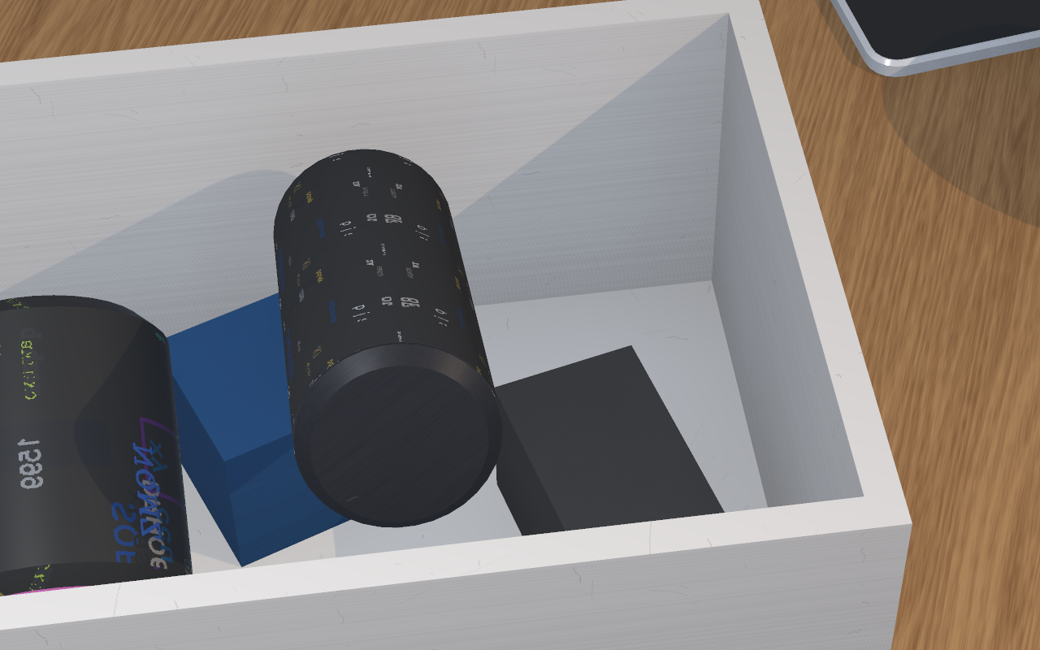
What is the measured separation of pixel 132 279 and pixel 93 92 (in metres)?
0.08

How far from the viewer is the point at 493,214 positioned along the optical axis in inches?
31.40

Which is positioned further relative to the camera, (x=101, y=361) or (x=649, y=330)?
(x=649, y=330)

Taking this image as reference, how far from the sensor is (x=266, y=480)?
738 millimetres

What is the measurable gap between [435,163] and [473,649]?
19.1 cm

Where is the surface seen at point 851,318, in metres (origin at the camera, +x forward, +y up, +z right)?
(0.667, 0.002, 0.087)

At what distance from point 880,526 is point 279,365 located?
0.672 ft

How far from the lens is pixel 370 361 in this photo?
0.63 m

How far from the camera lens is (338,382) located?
62.9cm

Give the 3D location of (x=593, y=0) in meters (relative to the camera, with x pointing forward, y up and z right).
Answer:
(0.931, 0.119, 0.027)

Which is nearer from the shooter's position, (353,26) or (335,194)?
(335,194)

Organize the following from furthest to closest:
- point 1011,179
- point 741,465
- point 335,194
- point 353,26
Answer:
point 353,26, point 1011,179, point 741,465, point 335,194

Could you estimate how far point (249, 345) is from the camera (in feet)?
2.46

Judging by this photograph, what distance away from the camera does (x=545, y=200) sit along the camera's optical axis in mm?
796

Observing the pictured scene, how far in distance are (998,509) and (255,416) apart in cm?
22.8

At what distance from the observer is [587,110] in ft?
2.52

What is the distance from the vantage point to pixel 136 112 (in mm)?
745
